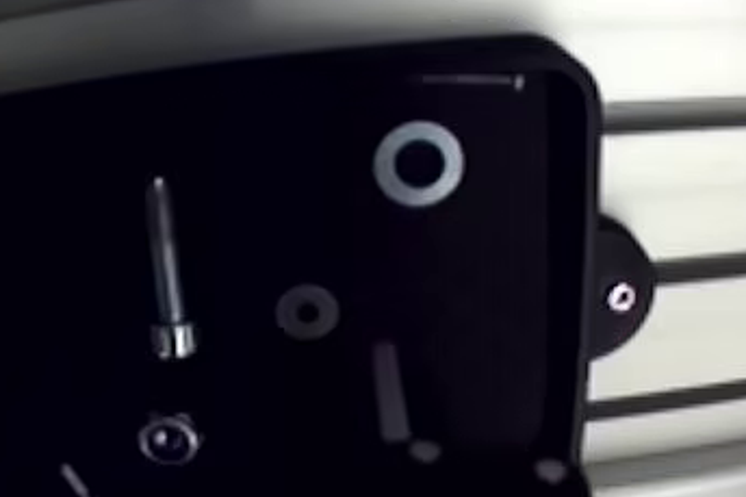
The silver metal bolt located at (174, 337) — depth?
~227 mm
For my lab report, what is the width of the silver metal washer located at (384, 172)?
~23 mm
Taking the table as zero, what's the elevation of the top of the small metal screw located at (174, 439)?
~17 mm
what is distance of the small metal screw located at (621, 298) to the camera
~227 mm
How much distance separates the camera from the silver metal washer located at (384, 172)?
~215 mm
